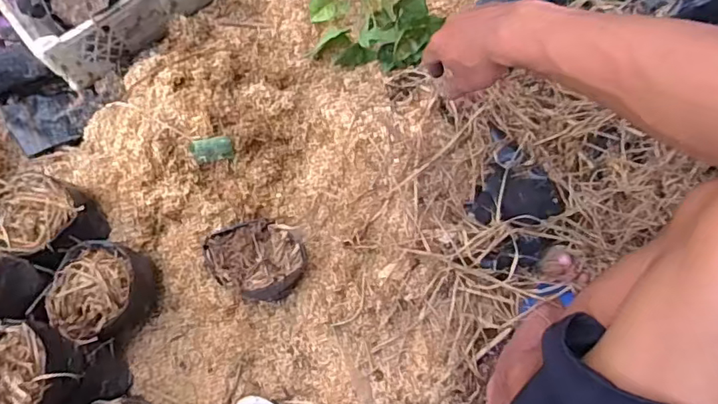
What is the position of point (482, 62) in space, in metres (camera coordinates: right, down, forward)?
(0.114, -0.129, 0.490)

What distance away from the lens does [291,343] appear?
29.51 inches

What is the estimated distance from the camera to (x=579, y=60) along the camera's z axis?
0.399 m

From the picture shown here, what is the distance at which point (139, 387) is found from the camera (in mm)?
710

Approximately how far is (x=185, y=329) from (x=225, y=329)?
5.9 cm

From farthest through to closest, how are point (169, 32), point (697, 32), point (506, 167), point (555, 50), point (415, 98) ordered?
point (169, 32)
point (415, 98)
point (506, 167)
point (555, 50)
point (697, 32)

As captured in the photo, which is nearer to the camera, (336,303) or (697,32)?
(697,32)

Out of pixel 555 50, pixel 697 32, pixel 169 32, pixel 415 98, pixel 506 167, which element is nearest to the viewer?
pixel 697 32

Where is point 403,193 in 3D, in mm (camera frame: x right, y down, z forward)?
(62, -12, 738)

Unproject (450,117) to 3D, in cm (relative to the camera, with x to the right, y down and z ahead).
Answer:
(12.7, -11.7, 73.7)

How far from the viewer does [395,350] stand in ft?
2.431

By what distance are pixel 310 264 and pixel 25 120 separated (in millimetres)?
506

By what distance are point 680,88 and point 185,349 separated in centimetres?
67.1

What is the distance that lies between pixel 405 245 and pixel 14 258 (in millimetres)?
500

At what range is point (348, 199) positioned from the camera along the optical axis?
2.526 ft

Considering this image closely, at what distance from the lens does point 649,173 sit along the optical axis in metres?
0.682

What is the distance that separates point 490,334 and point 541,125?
0.308 meters

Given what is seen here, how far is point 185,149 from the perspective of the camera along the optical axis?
0.726 meters

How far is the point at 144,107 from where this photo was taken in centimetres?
75.8

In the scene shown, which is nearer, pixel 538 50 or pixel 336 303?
pixel 538 50

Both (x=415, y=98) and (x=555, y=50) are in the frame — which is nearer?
(x=555, y=50)

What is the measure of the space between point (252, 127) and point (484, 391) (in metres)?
0.487

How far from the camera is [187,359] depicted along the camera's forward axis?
2.452 ft
